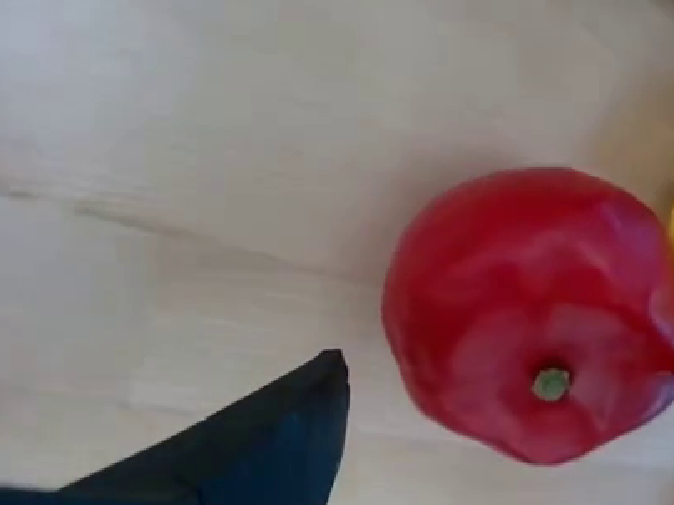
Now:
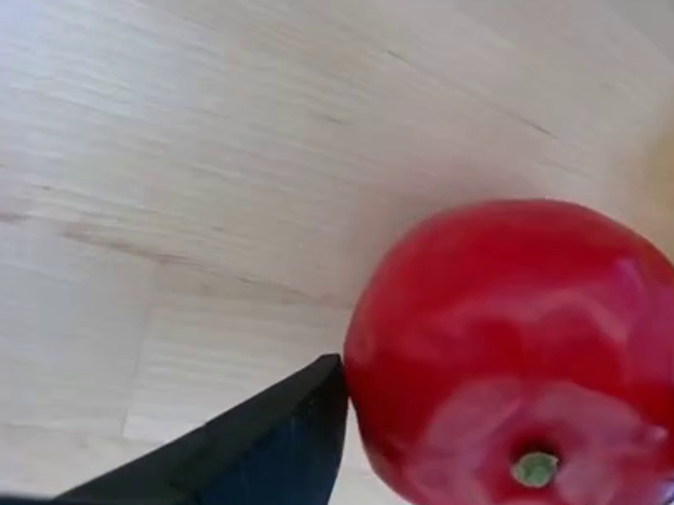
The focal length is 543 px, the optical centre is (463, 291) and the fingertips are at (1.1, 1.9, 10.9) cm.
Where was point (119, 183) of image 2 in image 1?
[127, 164]
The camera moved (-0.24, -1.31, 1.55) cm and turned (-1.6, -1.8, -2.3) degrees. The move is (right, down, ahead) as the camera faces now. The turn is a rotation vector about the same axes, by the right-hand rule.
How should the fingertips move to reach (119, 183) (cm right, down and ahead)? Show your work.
Same point in image 1: (127, 164)
Lens distortion: small
Corrected for the turn = (127, 164) rotated by (1.6, 1.8, 2.3) degrees = (153, 137)
Parallax in y = 137 - 183 = -46 px
Pixels from centre = 137 - 291 = -154 px
Depth = (focal length * move down - pixels from centre * move ahead) / parallax = (543 * (-1.31) - (-154) * 1.55) / (-46) = (-711.33 - (-238.7)) / (-46) = -472.63 / (-46) = 10.3 cm
Right of the camera = (x - centre x) * depth / focal length = (119 - 463) * 10.3 / 543 = -6.5 cm
Down from the camera = (y - centre y) * depth / focal length = (183 - 291) * 10.3 / 543 = -2.0 cm
Offset = (right, down, depth) - fingertips = (-6.5, -2.0, 10.3) - (1.1, 1.9, 10.9) = (-7.6, -3.9, -0.6) cm
If I closed now, would that point be between the fingertips? no
